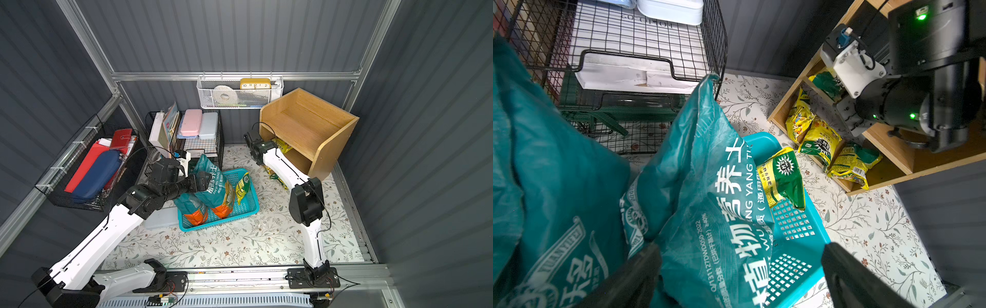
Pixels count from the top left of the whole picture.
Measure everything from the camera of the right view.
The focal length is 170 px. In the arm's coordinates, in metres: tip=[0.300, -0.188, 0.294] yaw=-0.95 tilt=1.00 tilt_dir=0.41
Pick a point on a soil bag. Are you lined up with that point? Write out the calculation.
Soil bag: at (706, 208)
Going straight down, the gripper lands at: (718, 252)
Offset right in the picture ≈ -0.011 m
Offset up in the picture ≈ 0.035 m
Picture right, in the arm's axes = (cos(yaw), sin(yaw)) = (cos(-0.95), sin(-0.95)) = (0.582, -0.813)
Picture up, in the arm's axes = (-sin(yaw), cos(yaw)) = (0.813, 0.582)
Move = offset right × picture right + offset up × picture up = -0.011 × (0.582, -0.813) + 0.035 × (0.813, 0.582) = (0.022, 0.029) m
Target = tip + move = (0.300, -0.188) + (0.022, 0.029) = (0.322, -0.159) m
Distance to move = √(0.022² + 0.029²) = 0.036 m
Lined up (within 0.02 m)? 0.036 ≥ 0.02, so no
